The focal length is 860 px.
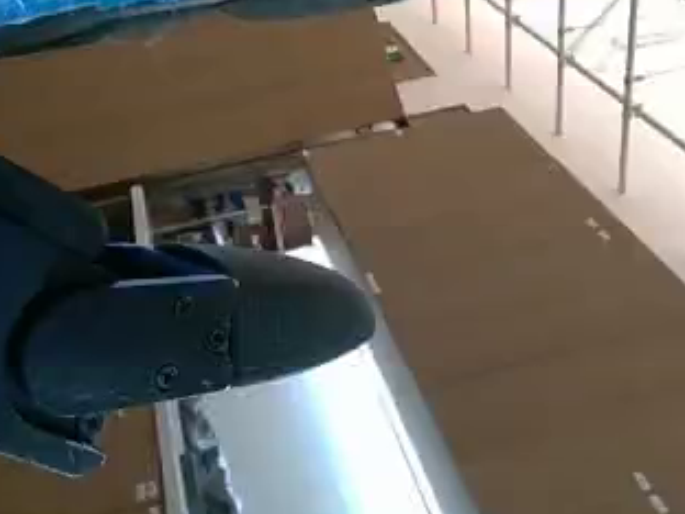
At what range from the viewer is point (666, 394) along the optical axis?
95.31 inches

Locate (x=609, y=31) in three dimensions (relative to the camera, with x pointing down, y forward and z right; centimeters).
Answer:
(-104.2, 399.6, 122.6)

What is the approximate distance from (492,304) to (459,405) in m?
0.433

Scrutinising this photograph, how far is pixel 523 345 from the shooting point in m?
2.624

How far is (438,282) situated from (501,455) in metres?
0.731

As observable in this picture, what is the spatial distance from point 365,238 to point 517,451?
104.9cm

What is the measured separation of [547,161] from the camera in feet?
11.235

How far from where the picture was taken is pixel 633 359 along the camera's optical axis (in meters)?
2.534

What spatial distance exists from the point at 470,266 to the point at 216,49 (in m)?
1.748

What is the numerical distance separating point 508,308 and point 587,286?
0.265 metres

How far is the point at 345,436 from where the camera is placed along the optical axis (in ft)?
9.443

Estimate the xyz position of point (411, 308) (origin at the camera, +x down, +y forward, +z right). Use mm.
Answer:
(158, 2809, 214)

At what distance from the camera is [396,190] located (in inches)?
132.43

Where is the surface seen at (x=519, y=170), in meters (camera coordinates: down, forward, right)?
(-0.341, 3.391, 0.678)

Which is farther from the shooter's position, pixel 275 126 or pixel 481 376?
pixel 275 126

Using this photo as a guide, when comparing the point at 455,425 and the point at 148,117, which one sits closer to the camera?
the point at 455,425

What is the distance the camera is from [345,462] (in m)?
2.788

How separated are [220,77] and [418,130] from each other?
97.1 centimetres

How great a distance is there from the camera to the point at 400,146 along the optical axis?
3645 millimetres

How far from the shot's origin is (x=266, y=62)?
13.076ft
